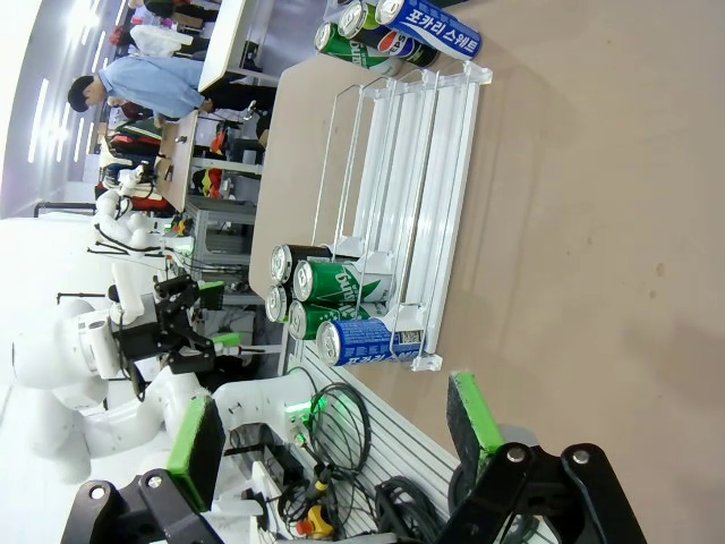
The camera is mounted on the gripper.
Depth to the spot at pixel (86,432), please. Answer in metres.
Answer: About 0.739 metres.
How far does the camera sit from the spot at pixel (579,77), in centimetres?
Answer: Roughly 34.8 centimetres.
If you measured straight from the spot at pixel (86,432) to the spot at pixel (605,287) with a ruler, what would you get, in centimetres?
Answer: 99.8 centimetres
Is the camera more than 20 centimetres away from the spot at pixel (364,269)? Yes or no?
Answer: Yes.
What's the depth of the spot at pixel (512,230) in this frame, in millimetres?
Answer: Around 428 millimetres.
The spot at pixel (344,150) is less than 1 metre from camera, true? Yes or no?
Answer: Yes.
